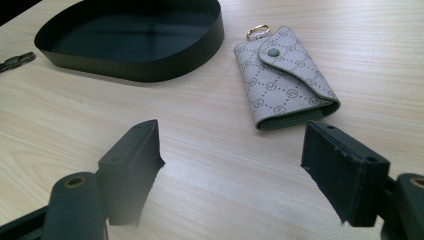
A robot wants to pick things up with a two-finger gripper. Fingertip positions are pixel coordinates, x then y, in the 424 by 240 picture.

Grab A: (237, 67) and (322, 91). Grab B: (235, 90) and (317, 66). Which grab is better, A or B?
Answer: B

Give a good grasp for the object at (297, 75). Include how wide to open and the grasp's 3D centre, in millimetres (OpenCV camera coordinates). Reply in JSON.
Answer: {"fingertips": [[232, 87], [321, 68]], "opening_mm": 84, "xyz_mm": [61, -39, 204]}

